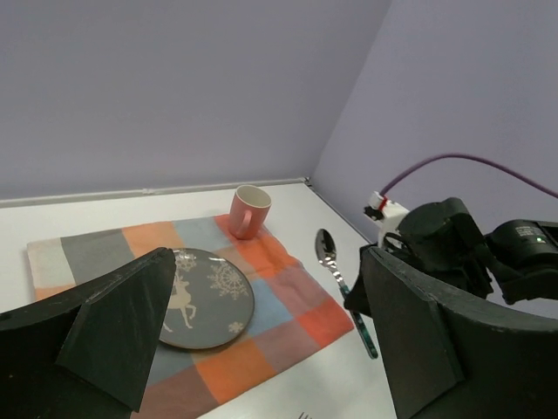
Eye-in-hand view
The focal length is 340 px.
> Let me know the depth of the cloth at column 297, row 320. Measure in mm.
630 millimetres
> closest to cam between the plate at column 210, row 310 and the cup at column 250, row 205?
the plate
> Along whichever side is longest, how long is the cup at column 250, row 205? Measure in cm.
12.0 centimetres
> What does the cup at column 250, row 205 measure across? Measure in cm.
7.4 centimetres
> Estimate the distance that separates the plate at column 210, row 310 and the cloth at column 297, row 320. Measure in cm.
16.4 centimetres
